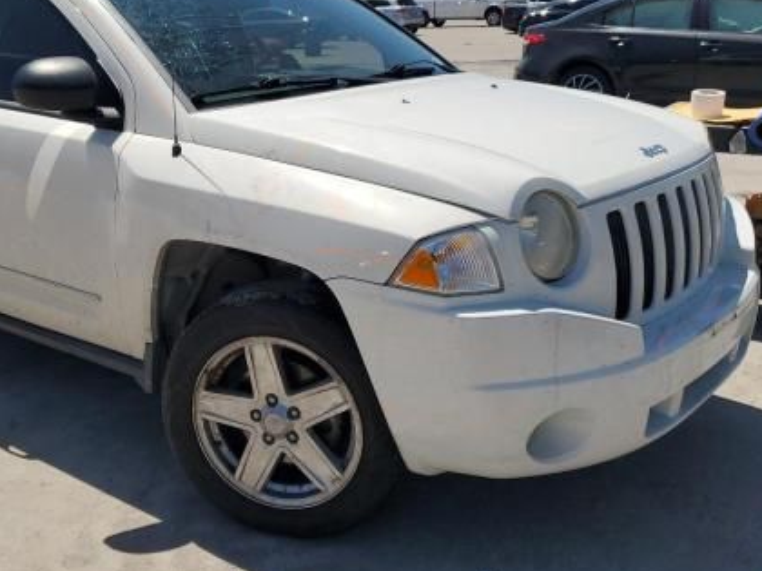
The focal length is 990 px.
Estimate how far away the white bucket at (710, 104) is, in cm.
475.0
